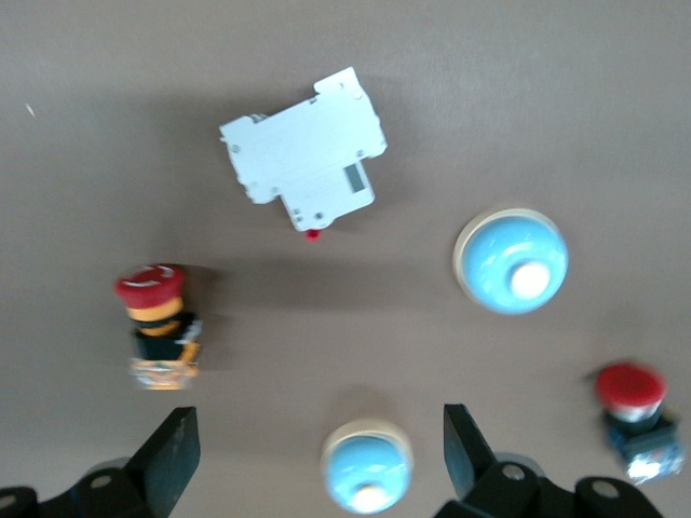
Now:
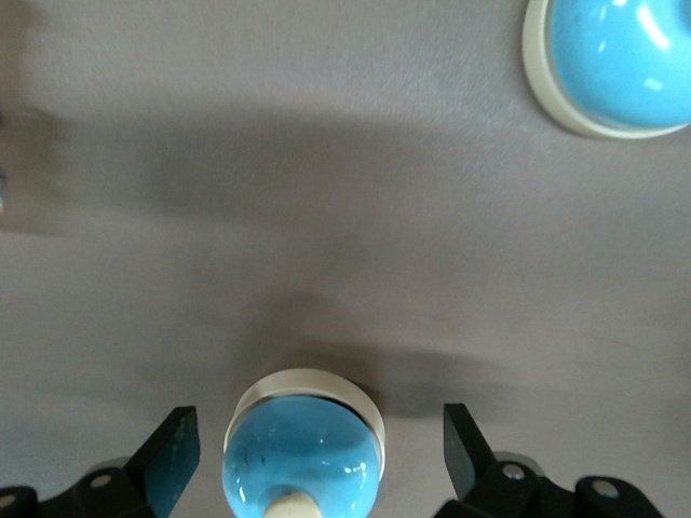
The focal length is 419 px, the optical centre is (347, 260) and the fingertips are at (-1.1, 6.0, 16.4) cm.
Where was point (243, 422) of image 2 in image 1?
[333, 454]
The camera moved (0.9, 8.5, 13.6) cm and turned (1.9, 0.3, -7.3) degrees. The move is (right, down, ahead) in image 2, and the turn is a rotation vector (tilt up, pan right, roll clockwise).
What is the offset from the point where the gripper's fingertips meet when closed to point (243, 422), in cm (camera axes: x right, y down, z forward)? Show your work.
Same point in image 1: (333, 454)
Lens distortion: small
With the camera's turn undone = (333, 454) rotated by (-1.9, -0.3, 7.3) degrees = (305, 468)
Shift in x = 305 − 243 = 62 px
Pixels from centre = 305 − 347 = -42 px
Depth = (focal length × move right − pixels from centre × move ahead) ÷ shift = (419 × 0.9 − (-42) × 13.6) ÷ 62 = (377.1 − (-571.2)) ÷ 62 = 948.3 ÷ 62 = 15.3 cm
Right of the camera = (x − centre x) × depth ÷ focal length = (243 − 347) × 15.3 ÷ 419 = -3.8 cm
Down from the camera = (y − centre y) × depth ÷ focal length = (422 − 260) × 15.3 ÷ 419 = 5.9 cm
Offset = (right, down, depth) − fingertips = (-3.8, 5.9, 15.3) − (-1.1, 6.0, 16.4) = (-2.7, -0.1, -1.1) cm
Between the fingers? maybe
